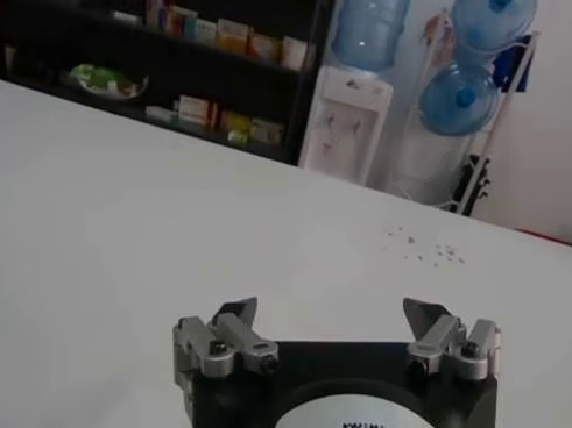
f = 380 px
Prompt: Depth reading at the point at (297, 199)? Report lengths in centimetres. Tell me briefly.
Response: The point at (297, 199) is at a depth of 54.8 cm.

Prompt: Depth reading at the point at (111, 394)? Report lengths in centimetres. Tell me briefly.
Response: The point at (111, 394) is at a depth of 24.1 cm.

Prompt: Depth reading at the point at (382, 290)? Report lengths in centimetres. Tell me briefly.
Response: The point at (382, 290) is at a depth of 39.2 cm.

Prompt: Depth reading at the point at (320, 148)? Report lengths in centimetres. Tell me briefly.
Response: The point at (320, 148) is at a depth of 160.3 cm.

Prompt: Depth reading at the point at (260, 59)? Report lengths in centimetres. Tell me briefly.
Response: The point at (260, 59) is at a depth of 160.7 cm.

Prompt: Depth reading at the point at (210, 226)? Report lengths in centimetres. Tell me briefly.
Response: The point at (210, 226) is at a depth of 44.0 cm.

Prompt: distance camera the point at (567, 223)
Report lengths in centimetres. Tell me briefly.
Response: From where the picture was taken, the point at (567, 223) is about 182.9 cm away.

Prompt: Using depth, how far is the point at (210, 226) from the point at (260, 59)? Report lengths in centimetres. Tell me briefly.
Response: The point at (260, 59) lies at a distance from the point at (210, 226) of about 134.0 cm.

